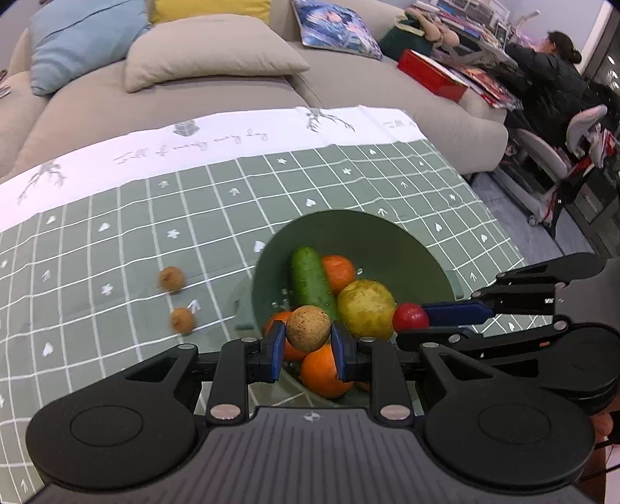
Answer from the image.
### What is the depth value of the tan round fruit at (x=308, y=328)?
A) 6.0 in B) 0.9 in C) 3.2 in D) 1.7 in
A)

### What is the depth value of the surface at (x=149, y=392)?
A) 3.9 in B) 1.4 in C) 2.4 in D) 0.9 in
C)

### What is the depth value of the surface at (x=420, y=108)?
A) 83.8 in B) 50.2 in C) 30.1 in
C)

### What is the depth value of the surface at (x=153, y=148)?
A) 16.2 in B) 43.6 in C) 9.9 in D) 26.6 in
A)

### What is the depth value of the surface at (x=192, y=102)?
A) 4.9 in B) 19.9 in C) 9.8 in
B)

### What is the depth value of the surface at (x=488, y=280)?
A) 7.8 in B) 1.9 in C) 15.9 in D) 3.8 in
C)

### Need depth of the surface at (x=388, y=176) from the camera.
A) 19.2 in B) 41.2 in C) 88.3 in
A)

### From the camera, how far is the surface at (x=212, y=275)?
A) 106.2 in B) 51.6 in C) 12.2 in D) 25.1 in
C)

